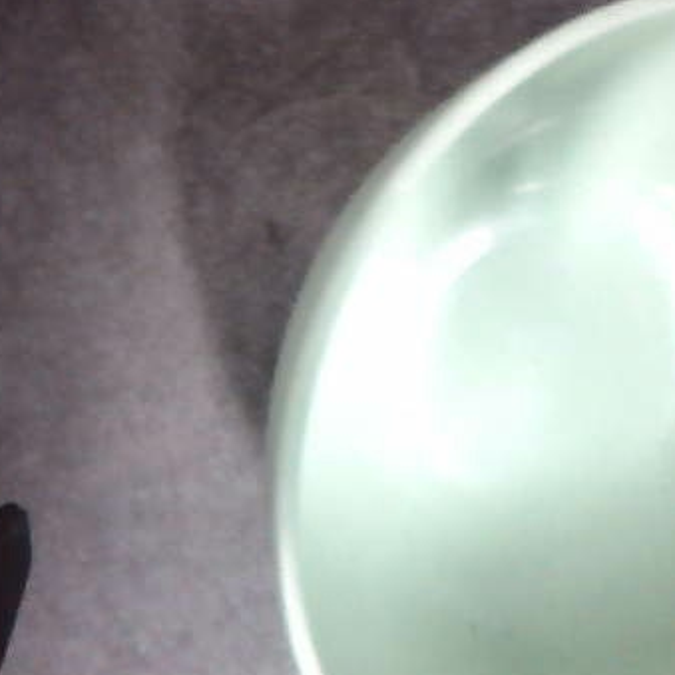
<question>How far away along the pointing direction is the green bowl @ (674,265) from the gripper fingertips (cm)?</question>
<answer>7.2 centimetres</answer>
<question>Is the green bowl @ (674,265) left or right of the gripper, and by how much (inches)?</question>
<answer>2.4 inches to the right</answer>
